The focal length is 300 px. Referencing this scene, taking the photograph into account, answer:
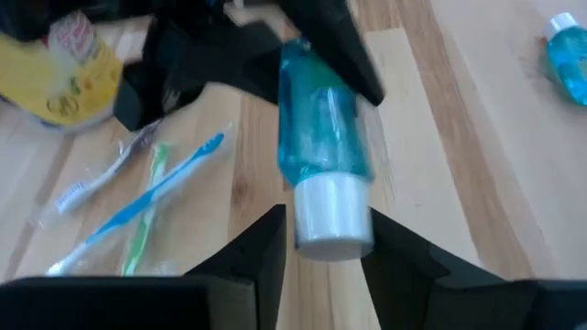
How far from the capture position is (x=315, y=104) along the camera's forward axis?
4.12 inches

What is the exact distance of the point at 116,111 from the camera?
0.500 ft

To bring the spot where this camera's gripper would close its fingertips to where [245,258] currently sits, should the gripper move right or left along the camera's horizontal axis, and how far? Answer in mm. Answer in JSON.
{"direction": "left", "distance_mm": 21}

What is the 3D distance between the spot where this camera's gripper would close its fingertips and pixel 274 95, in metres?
0.055

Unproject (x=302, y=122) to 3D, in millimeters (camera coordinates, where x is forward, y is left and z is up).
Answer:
(103, -3, 15)

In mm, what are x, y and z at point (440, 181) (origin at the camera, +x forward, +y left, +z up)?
(224, -111, -12)

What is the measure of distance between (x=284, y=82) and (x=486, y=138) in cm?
19.9

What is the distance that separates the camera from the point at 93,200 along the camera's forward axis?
0.267 m

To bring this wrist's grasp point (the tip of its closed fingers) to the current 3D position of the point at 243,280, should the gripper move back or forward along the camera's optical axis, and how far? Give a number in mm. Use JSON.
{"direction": "back", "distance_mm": 54}

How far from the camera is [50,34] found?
0.810 ft

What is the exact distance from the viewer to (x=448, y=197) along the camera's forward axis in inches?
8.55

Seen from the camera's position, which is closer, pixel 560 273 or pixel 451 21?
pixel 560 273

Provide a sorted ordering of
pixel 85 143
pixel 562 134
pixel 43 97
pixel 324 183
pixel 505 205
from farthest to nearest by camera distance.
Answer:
pixel 85 143 → pixel 43 97 → pixel 562 134 → pixel 505 205 → pixel 324 183

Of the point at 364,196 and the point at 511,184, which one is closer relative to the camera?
the point at 364,196

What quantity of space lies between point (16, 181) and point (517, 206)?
0.441 metres

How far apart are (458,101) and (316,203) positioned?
0.229 meters

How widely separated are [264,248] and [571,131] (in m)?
0.276

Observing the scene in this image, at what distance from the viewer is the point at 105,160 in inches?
11.35

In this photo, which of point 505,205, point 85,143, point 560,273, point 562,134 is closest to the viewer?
point 560,273

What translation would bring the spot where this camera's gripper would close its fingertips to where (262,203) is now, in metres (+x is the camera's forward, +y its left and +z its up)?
(0.130, 0.035, -0.011)

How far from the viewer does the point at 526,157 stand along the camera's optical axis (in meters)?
0.224

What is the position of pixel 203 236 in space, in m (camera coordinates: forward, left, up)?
(0.232, 0.071, -0.055)

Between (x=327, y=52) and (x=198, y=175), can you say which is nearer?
(x=327, y=52)

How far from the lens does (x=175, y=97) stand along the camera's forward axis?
0.550 feet

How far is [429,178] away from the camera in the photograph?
0.227 m

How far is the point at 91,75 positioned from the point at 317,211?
30.0 centimetres

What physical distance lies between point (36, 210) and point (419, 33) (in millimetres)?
413
